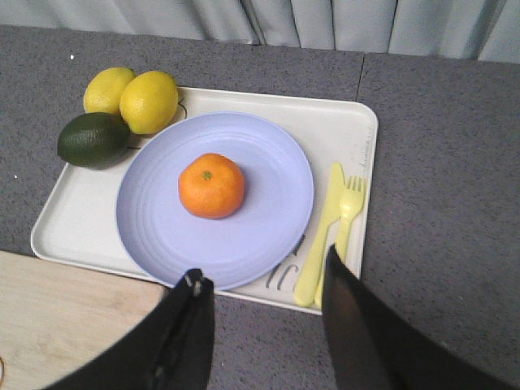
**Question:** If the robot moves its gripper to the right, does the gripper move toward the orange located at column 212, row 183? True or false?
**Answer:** False.

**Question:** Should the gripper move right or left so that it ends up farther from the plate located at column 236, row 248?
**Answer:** Right.

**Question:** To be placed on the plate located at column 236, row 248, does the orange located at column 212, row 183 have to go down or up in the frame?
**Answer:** Down.

